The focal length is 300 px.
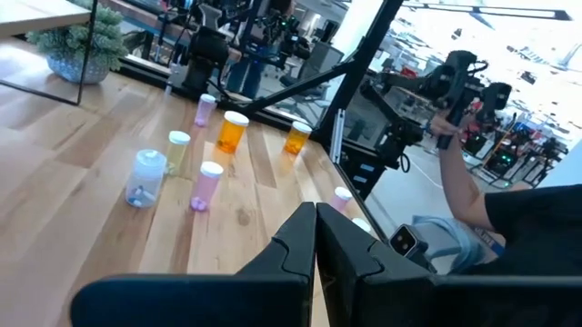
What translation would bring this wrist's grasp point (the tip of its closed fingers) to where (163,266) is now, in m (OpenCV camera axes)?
(-0.142, 0.083, 0.187)

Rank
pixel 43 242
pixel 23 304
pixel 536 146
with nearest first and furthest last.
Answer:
pixel 23 304, pixel 43 242, pixel 536 146

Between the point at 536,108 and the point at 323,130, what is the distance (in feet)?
11.268

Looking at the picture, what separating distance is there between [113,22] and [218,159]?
310 mm

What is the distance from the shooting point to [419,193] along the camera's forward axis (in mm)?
3118

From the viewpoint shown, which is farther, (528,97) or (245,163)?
(528,97)

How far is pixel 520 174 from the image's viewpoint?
317.4 cm

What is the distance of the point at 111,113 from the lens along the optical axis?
1.642ft

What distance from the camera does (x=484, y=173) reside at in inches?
134.74

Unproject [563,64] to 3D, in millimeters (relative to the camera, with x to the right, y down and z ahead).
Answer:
(2699, -1023, 2911)

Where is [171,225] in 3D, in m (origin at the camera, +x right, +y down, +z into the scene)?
(-0.143, 0.070, 0.346)

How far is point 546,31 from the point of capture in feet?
9.651

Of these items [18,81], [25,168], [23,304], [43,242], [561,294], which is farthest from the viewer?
[18,81]

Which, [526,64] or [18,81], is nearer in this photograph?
[18,81]

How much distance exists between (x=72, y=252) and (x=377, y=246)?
0.304 m

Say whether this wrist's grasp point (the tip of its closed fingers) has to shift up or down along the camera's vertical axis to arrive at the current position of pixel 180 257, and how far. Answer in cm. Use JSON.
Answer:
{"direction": "down", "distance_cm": 7.9}

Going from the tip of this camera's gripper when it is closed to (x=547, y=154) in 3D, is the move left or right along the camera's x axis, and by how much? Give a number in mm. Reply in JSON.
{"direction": "right", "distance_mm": 2616}

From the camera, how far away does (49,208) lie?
0.968ft

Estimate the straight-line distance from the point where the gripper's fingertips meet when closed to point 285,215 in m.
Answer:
0.360

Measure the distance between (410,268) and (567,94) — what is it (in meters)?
4.031

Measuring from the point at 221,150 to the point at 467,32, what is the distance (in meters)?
3.770

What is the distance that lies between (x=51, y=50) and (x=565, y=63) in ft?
13.178

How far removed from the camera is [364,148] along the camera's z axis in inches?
36.45

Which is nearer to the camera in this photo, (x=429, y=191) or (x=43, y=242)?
(x=43, y=242)

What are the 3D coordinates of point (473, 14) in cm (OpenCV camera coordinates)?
(199.4, -167.7, 322.0)

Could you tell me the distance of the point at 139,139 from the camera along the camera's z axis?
0.469 m

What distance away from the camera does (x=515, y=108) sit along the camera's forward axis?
10.577 feet
